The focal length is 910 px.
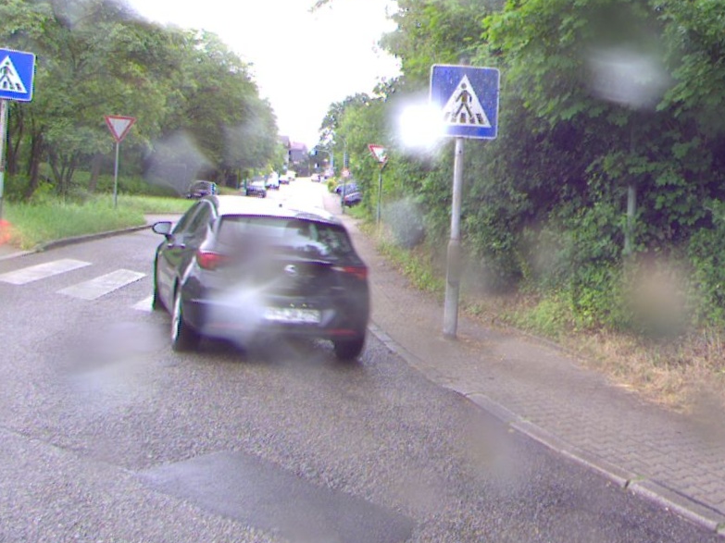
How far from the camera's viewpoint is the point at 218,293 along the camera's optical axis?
8.35 m

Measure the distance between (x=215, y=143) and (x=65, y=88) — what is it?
49.7 meters

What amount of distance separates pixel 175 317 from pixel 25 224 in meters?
10.0

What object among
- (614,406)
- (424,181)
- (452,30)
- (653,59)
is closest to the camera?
(614,406)

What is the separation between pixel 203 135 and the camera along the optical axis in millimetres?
70539

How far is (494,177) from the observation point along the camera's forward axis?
1312cm

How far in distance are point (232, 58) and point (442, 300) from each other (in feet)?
191

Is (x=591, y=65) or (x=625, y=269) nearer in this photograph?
(x=591, y=65)

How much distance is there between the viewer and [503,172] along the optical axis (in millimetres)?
11280

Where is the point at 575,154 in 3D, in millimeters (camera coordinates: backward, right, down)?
(-11851, 2819, -1498)

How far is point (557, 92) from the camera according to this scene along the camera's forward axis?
10891 millimetres

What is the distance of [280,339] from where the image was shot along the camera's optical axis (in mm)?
8301

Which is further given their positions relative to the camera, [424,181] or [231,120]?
[231,120]

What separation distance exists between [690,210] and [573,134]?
2555mm

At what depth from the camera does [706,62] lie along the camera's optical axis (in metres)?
7.91

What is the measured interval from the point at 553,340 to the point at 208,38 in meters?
64.2

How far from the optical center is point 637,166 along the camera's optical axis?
10069mm

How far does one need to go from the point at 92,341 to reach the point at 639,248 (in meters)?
5.80

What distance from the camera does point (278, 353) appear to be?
835 cm

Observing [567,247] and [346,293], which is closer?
[346,293]

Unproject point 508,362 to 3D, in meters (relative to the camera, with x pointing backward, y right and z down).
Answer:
(-9.66, 1.56, 0.93)

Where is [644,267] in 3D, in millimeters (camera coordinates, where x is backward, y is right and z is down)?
(-10930, 3482, -36)

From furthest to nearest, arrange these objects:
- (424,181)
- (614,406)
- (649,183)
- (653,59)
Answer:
(424,181) → (649,183) → (653,59) → (614,406)
